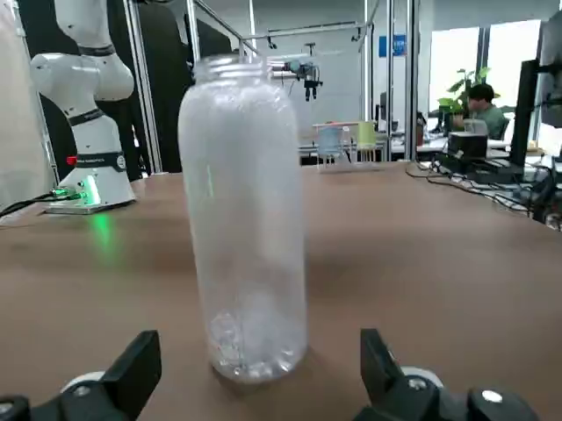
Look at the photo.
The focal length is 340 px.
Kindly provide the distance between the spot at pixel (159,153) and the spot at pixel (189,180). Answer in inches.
61.5 inches.
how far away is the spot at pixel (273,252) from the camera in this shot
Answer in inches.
9.8 inches.
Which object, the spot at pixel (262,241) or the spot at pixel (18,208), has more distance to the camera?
The spot at pixel (18,208).
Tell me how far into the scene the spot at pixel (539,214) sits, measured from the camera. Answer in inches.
25.2 inches.
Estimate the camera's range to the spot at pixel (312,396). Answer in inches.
9.8 inches.
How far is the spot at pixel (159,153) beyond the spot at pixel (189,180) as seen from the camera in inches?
56.7 inches.
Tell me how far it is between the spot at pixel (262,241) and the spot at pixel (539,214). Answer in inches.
25.2 inches.
